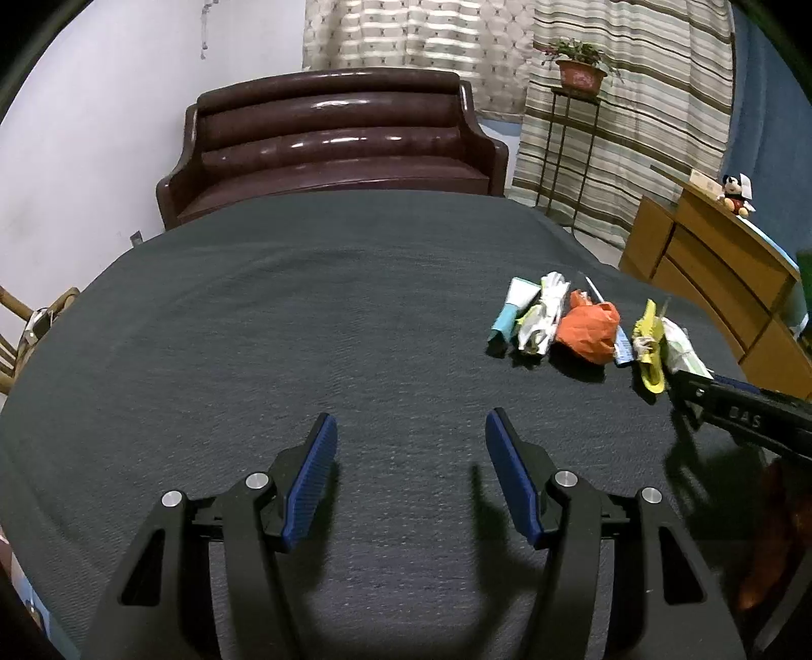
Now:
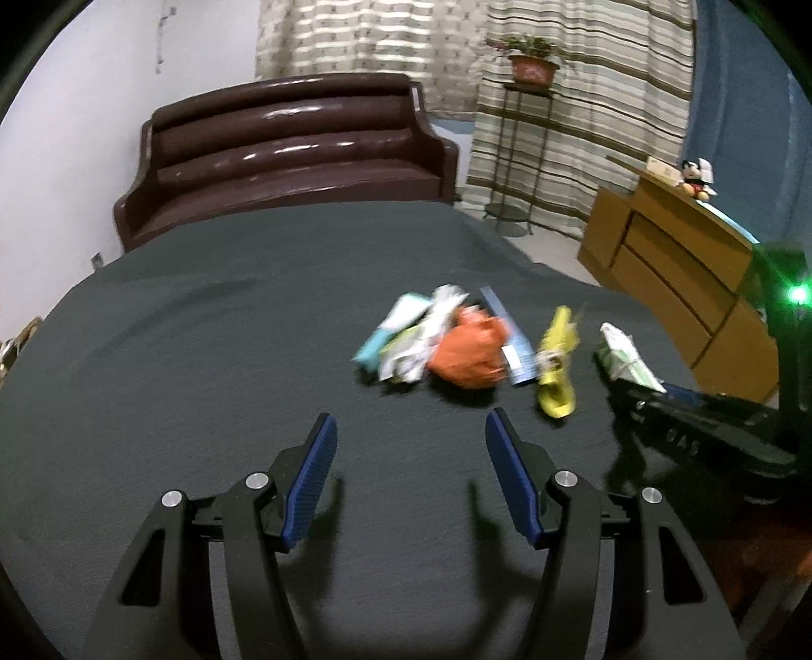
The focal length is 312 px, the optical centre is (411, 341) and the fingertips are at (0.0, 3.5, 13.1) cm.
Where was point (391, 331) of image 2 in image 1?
[516, 308]
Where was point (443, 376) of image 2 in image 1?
[572, 350]
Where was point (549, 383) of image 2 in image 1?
[647, 364]
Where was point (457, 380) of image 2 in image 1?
[583, 354]
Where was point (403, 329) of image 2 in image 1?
[526, 307]
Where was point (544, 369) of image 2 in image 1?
[641, 352]
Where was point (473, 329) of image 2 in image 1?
[594, 310]
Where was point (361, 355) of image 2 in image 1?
[497, 326]
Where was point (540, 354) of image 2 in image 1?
[636, 339]
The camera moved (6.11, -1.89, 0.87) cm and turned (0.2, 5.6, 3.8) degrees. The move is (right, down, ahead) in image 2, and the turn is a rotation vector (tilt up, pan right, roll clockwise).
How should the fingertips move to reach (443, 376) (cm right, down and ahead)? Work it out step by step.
In image 1: (572, 350)
Lens distortion: too large to triangulate
Estimated depth ≈ 17.3 cm
Right of the camera = (x − centre x) × depth ÷ focal length = (443 − 411) × 17.3 ÷ 312 = 1.8 cm
Down from the camera = (y − centre y) × depth ÷ focal length = (376 − 341) × 17.3 ÷ 312 = 1.9 cm
Offset = (right, down, depth) − fingertips = (1.8, 1.9, 17.3) − (0.0, 3.5, 13.1) = (1.8, -1.6, 4.2) cm
Between the fingers? no
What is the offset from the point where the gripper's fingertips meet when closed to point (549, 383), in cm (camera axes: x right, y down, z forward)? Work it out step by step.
In image 1: (647, 364)
Lens distortion: too large to triangulate
Estimated depth ≈ 16.9 cm
Right of the camera ≈ 8.1 cm
Down from the camera ≈ 2.5 cm
Offset = (right, down, depth) − fingertips = (8.1, 2.5, 16.9) − (0.0, 3.5, 13.1) = (8.1, -1.0, 3.8) cm
Between the fingers? no
